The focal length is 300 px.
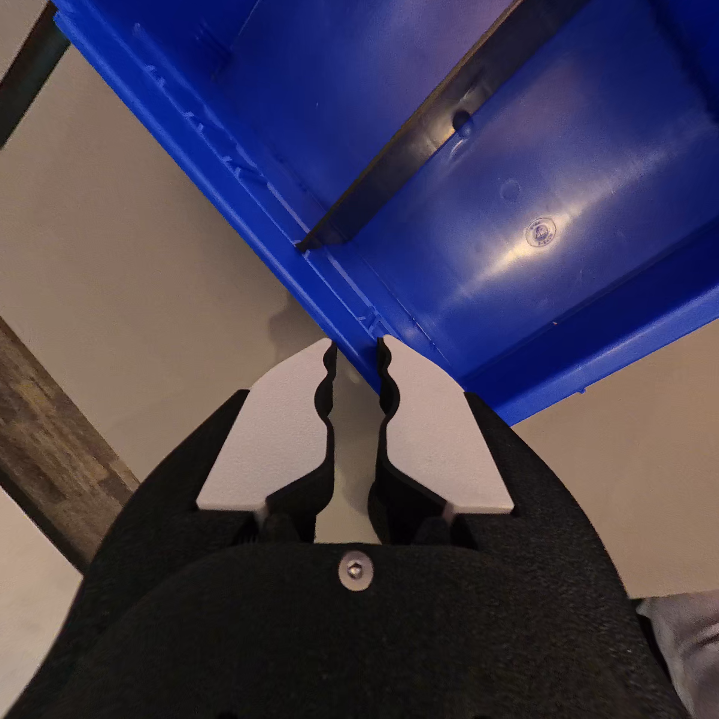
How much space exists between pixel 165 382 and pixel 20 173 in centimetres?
19.8

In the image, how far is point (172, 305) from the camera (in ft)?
0.839

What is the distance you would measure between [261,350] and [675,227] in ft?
0.917

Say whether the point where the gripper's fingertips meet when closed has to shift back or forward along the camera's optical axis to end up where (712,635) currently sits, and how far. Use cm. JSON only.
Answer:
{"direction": "forward", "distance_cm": 16.6}

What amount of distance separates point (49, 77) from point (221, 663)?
0.358m

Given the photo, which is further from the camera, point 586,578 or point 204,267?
point 204,267

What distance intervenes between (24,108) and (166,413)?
0.259 m

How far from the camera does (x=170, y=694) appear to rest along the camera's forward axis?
0.123 feet

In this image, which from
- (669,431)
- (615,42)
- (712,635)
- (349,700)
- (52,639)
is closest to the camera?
(349,700)

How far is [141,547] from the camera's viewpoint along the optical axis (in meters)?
0.055

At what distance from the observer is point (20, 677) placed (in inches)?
59.01

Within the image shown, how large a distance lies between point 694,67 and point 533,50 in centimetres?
7.5

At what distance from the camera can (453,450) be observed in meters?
0.076

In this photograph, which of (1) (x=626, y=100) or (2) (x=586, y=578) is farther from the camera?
(1) (x=626, y=100)

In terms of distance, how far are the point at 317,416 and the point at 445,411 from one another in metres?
0.037

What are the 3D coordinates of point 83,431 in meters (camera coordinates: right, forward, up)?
(-1.344, 1.470, -0.349)

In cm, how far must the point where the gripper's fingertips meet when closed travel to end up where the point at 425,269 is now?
8.9

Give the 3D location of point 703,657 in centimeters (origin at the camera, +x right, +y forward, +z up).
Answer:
(36.0, 31.6, -31.2)

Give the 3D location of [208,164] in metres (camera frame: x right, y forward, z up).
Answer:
(-0.064, 0.127, 0.082)

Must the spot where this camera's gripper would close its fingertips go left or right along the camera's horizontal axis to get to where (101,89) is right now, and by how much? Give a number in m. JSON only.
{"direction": "left", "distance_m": 0.178}

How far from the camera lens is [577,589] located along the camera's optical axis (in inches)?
2.02

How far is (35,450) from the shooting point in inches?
63.60

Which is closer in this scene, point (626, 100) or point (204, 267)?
point (626, 100)

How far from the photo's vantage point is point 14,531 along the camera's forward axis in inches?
66.73

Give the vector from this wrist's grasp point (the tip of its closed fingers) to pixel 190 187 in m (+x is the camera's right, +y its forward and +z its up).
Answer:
(-0.122, 0.074, 0.117)

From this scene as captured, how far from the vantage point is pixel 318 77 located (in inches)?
6.95

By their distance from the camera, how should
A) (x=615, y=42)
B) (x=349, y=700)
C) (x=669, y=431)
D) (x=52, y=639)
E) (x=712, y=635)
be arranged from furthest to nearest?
(x=52, y=639)
(x=712, y=635)
(x=669, y=431)
(x=615, y=42)
(x=349, y=700)
